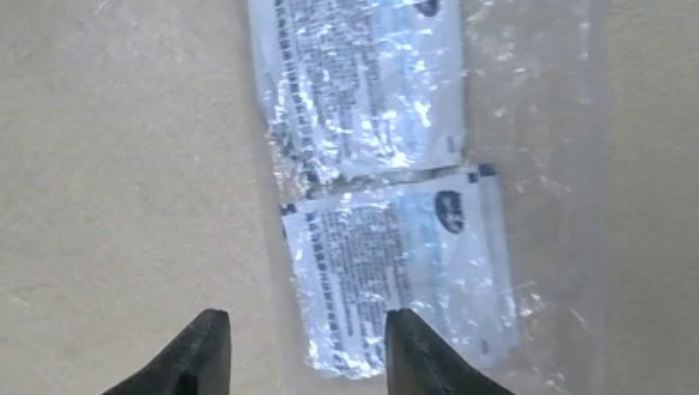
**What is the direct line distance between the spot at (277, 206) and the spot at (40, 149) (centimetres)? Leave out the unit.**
7.0

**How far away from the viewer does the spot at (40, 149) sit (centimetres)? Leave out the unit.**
20.7

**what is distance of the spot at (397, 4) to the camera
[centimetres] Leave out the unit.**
18.2

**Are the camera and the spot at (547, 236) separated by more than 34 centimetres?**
No

